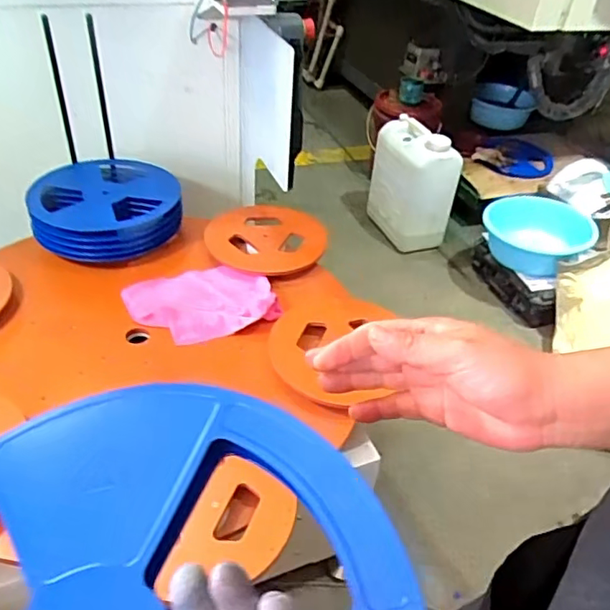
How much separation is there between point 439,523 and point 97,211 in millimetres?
999

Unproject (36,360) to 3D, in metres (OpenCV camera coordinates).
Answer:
(-0.466, 0.096, 0.992)

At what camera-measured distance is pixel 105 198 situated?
1233 mm

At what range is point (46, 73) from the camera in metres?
1.244

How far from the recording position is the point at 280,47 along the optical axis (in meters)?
1.141

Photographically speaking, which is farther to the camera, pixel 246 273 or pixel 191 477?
pixel 246 273

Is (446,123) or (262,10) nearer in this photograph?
(262,10)

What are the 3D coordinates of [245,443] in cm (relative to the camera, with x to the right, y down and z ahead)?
(-3.5, 8.1, 33.4)

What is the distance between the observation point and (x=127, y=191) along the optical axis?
1.239 m

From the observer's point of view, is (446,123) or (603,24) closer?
(603,24)

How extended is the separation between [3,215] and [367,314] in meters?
1.023

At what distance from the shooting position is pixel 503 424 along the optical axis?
1.112 feet

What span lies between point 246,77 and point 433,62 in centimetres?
127.6

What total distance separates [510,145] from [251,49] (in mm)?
1375

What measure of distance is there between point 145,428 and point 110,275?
2.861ft

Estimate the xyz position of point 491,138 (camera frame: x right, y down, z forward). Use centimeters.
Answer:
(75.9, -67.8, 232.4)

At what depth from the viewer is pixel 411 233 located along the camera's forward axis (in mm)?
2077

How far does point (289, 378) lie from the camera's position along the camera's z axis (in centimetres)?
101.7

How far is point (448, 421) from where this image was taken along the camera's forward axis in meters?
0.378

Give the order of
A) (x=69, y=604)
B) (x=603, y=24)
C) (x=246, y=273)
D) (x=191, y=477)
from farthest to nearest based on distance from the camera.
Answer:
(x=603, y=24), (x=246, y=273), (x=191, y=477), (x=69, y=604)

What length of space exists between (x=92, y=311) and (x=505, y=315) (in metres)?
1.343

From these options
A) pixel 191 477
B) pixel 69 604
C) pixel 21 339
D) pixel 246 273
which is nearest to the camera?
pixel 69 604

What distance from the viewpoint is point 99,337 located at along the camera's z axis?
1.047 metres
